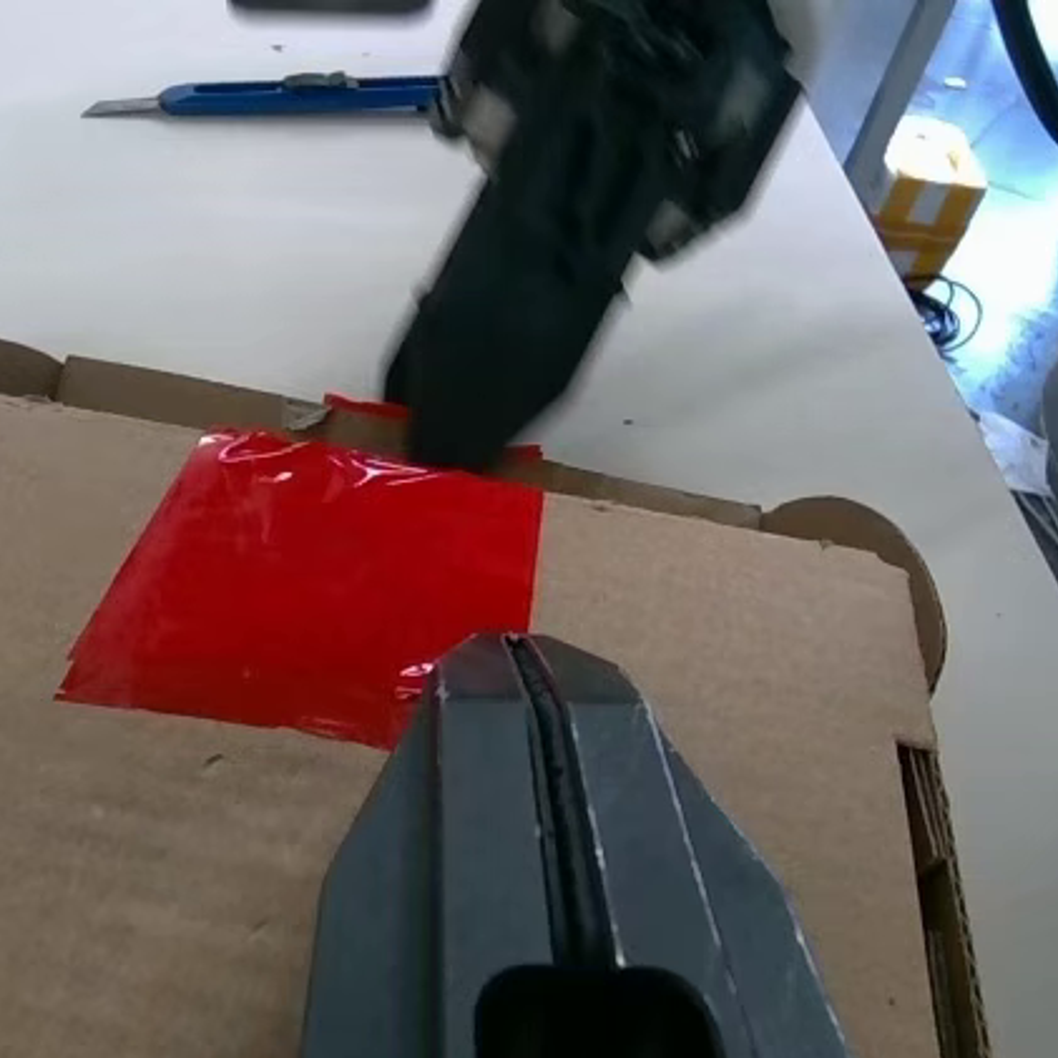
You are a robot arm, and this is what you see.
1. How wide is the thin red tape strip at (295, 589) from the gripper's point of view? Answer in a sentence.
To fit around the thin red tape strip at (295, 589), the fingers should spread 5 cm.
